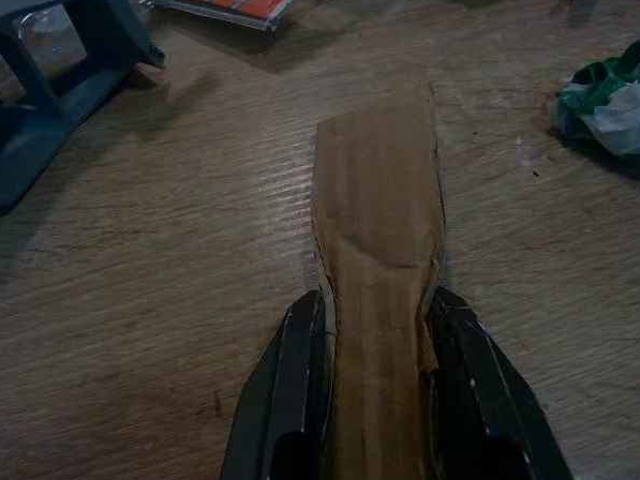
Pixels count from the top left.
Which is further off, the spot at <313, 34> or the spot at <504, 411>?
The spot at <313, 34>

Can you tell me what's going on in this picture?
A dark two-fingered gripper is around a piece of brown cardboard above a wooden surface, with a few other items near the top edge.

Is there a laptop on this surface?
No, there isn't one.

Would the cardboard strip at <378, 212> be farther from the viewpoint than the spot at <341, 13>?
No

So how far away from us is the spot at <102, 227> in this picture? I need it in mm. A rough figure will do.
136 millimetres

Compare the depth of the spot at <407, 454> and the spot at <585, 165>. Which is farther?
The spot at <585, 165>

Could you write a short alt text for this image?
A piece of cardboard between black gripper fingers over a wood-grain surface.

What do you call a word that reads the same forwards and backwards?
It's called a palindrome.

